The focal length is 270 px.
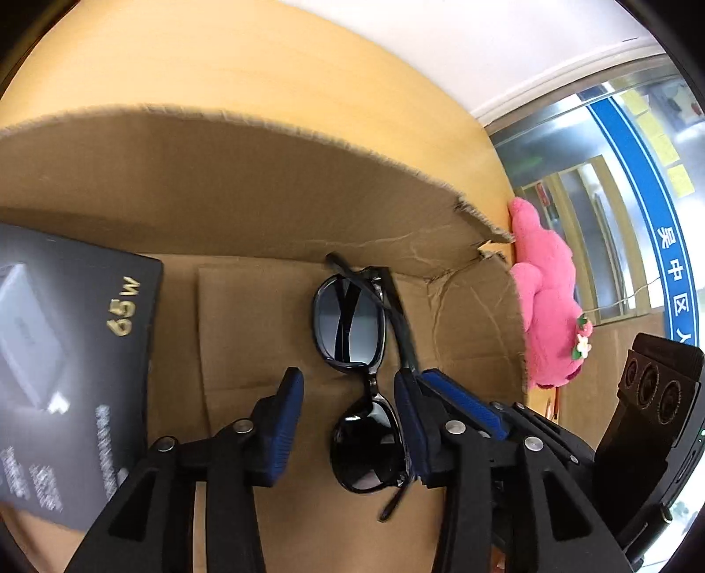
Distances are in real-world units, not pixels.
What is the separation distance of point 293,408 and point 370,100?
0.328m

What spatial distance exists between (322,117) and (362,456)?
26.0 cm

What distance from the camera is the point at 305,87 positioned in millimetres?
197

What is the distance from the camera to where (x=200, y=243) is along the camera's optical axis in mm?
111

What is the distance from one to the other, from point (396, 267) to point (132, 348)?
16.6cm

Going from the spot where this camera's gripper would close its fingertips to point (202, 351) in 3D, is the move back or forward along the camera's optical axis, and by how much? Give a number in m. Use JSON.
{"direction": "back", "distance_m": 0.019}

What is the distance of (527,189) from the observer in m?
0.594

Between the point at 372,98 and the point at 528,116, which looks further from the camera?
the point at 528,116

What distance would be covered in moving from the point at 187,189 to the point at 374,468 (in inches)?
6.17

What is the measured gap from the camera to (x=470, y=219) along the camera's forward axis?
139 mm

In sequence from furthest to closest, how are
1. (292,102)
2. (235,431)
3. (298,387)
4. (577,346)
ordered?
(577,346) → (292,102) → (298,387) → (235,431)

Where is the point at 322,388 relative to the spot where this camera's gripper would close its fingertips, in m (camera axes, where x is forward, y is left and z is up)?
(0.015, 0.014, -0.012)

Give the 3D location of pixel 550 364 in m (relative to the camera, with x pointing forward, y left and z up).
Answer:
(0.276, -0.264, -0.079)

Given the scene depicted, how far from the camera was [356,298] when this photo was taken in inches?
6.06

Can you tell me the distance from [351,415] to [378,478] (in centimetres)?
4.0

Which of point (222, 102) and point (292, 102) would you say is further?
point (292, 102)

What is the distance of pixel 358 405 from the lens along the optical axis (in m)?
0.143

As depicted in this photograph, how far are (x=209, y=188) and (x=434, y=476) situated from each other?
0.118 m

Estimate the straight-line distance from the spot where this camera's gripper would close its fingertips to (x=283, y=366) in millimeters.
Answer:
34

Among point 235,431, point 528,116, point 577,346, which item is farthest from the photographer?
point 528,116

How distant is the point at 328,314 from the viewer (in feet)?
0.487

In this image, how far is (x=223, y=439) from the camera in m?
0.068

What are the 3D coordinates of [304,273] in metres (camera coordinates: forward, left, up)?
(0.152, 0.025, 0.017)

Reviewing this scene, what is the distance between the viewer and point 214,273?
122 mm

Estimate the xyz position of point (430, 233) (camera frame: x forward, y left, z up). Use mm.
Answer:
(149, -48, 41)

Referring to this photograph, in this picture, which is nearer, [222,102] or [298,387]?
[298,387]

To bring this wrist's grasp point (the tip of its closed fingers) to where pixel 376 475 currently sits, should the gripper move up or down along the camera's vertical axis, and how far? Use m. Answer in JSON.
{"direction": "down", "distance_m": 0.059}
